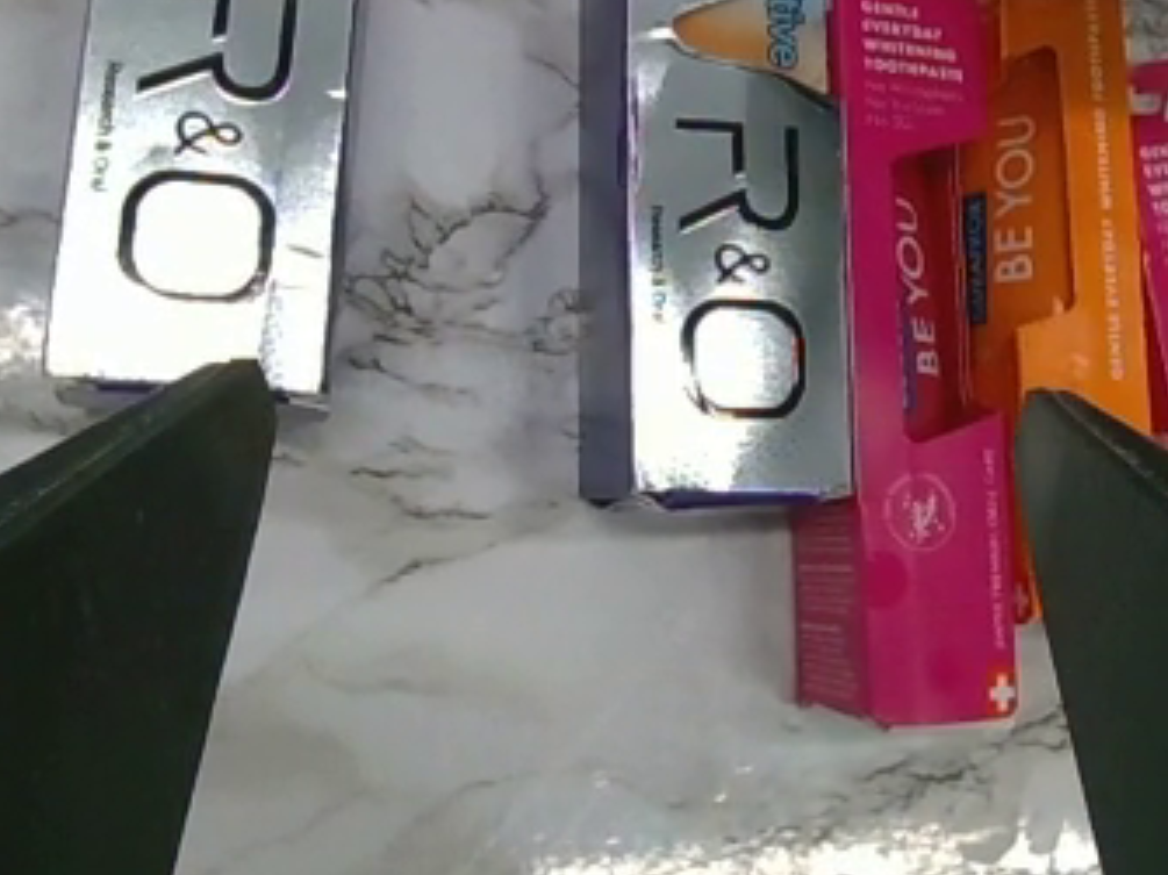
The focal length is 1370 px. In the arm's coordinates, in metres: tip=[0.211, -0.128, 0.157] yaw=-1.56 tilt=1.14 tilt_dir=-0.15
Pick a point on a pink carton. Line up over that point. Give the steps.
Pink carton: pixel (901, 562)
Going straight down, the gripper lands at: (420, 502)
Gap right in the picture ≈ 0.091 m
Gap up in the picture ≈ -0.012 m
Picture right, in the arm's axes = (cos(yaw), sin(yaw)) = (cos(-1.56), sin(-1.56)) = (0.011, -1.000)
Picture up, in the arm's axes = (-sin(yaw), cos(yaw)) = (1.000, 0.011)
Move = gap right × picture right + gap up × picture up = 0.091 × (0.011, -1.000) + (-0.012) × (1.000, 0.011) = (-0.011, -0.091) m
Goal = tip + move = (0.211, -0.128) + (-0.011, -0.091) = (0.200, -0.219) m
Distance to move = √((-0.011)² + (-0.091)²) = 0.092 m
Already lined up (within 0.02 m)? 0.092 ≥ 0.02, so no
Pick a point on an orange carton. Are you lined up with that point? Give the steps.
Orange carton: pixel (1047, 186)
Going straight down, the gripper lands at: (420, 502)
Gap right in the picture ≈ 0.133 m
Gap up in the picture ≈ 0.071 m
Picture right, in the arm's axes = (cos(yaw), sin(yaw)) = (cos(-1.56), sin(-1.56)) = (0.011, -1.000)
Picture up, in the arm's axes = (-sin(yaw), cos(yaw)) = (1.000, 0.011)
Move = gap right × picture right + gap up × picture up = 0.133 × (0.011, -1.000) + 0.071 × (1.000, 0.011) = (0.072, -0.132) m
Goal = tip + move = (0.211, -0.128) + (0.072, -0.132) = (0.283, -0.260) m
Distance to move = √(0.072² + (-0.132)²) = 0.150 m
Lined up (within 0.02 m)? 0.150 ≥ 0.02, so no
